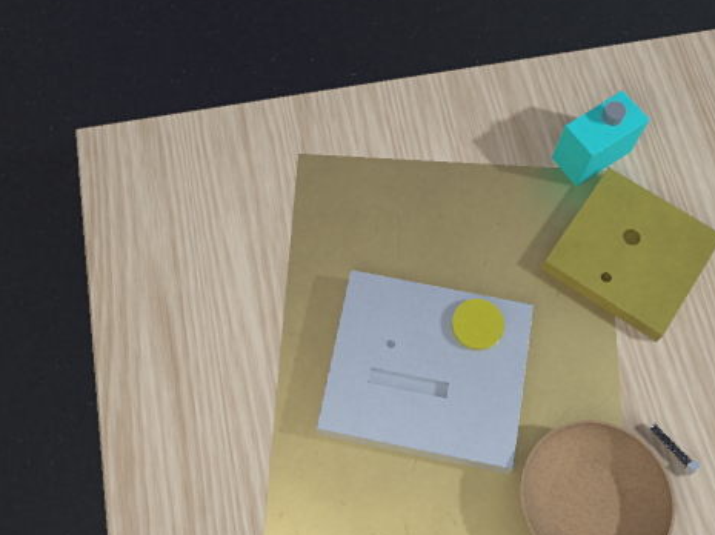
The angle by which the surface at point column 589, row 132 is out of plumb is 90 degrees.
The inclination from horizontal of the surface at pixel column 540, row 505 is 38 degrees.
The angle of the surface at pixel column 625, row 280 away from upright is 90 degrees.
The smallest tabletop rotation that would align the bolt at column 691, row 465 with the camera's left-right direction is 50 degrees.
